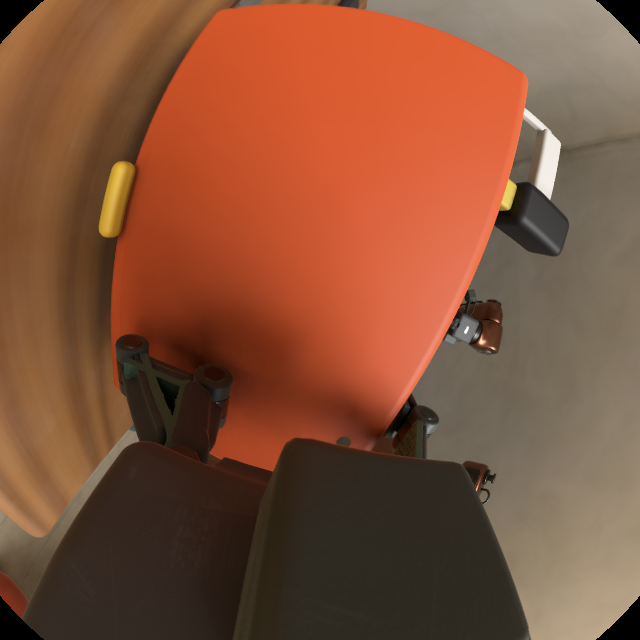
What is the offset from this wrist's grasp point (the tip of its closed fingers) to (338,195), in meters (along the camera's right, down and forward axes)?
(0.009, -0.064, -0.090)

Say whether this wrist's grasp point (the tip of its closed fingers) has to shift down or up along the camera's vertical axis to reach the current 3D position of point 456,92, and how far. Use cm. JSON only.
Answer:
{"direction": "up", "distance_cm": 10.8}

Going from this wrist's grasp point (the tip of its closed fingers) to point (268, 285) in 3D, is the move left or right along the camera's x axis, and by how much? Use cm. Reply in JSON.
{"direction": "left", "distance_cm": 1.7}

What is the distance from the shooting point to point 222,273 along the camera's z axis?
0.10 meters

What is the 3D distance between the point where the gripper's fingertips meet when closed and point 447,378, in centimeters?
283.8

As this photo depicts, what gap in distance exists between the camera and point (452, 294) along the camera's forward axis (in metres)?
0.08

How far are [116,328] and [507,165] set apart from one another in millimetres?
210

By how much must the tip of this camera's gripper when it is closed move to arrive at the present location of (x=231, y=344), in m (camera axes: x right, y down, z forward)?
(-0.036, -0.010, -0.066)

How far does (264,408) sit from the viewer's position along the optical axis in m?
0.11

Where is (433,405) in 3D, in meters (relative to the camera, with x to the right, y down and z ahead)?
(1.294, 0.975, 2.597)

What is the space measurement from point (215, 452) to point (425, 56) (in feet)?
0.74

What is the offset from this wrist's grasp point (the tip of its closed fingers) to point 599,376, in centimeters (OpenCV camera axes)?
(167.7, 31.8, 65.7)

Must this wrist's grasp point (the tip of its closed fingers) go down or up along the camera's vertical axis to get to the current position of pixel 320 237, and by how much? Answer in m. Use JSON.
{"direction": "up", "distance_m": 0.050}

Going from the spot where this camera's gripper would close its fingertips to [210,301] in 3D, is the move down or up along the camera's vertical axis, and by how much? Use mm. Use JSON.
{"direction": "up", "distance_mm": 29}

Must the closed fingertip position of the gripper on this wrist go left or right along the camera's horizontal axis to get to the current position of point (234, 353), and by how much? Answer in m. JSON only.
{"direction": "left", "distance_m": 0.035}

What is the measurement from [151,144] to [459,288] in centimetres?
15.3

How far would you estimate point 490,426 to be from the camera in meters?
1.65

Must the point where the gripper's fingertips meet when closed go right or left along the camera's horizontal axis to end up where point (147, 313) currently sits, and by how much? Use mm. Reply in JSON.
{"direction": "left", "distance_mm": 86}

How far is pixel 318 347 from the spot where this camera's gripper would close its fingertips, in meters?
0.07

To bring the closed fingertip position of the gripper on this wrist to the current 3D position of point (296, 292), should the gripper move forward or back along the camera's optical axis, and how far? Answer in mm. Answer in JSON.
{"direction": "back", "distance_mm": 77}
